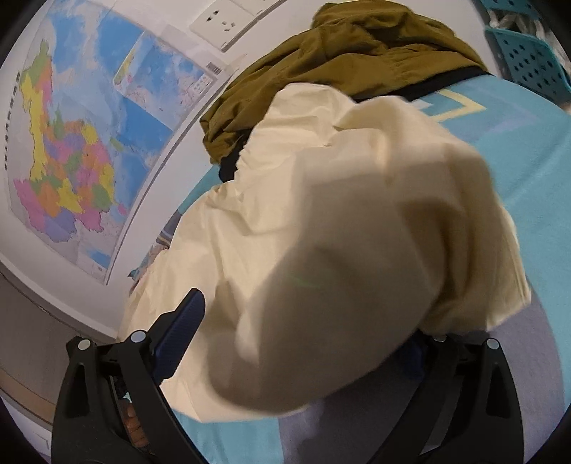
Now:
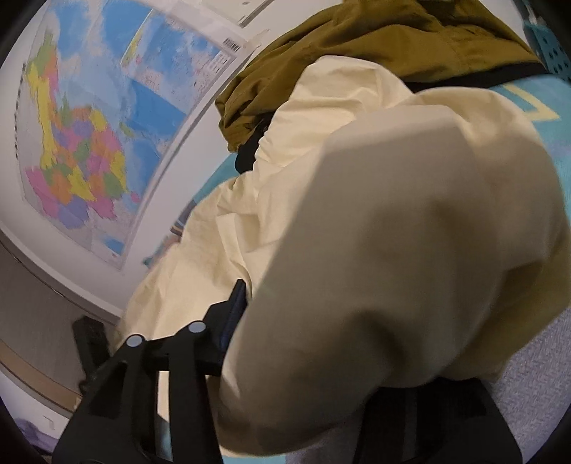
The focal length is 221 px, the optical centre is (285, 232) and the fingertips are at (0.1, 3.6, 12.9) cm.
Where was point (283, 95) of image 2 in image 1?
[259, 115]
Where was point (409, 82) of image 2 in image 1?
[356, 99]
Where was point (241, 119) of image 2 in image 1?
[223, 135]
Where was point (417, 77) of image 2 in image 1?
[362, 94]
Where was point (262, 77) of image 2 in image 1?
[242, 99]
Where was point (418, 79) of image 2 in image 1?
[363, 96]
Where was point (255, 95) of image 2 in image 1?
[236, 115]
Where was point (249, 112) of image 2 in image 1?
[230, 129]
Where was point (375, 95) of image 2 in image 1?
[328, 111]
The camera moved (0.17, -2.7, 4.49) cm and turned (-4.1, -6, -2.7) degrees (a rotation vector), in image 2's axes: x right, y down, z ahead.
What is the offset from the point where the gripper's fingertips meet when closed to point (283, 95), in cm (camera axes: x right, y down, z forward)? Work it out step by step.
Match in image 1: (259, 115)
Lens distortion: too large to triangulate
Depth by eye ≈ 17.5 cm
Right of the camera ≈ -0.2 cm
Down from the camera ≈ -12.6 cm
From the fingertips = (right, down, depth) − fingertips = (-0.2, -12.6, 17.5) − (0.1, 3.6, 12.9) = (-0.3, -16.2, 4.6) cm
Between the fingers? no
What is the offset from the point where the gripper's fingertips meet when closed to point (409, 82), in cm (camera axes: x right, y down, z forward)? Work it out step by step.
Match in image 1: (356, 99)
Lens distortion: too large to triangulate
Depth by eye ≈ 11.9 cm
Right of the camera ≈ 9.3 cm
Down from the camera ≈ -11.4 cm
From the fingertips = (right, down, depth) − fingertips = (9.3, -11.4, 11.9) − (0.1, 3.6, 12.9) = (9.2, -15.0, -1.0) cm
Between the fingers? no
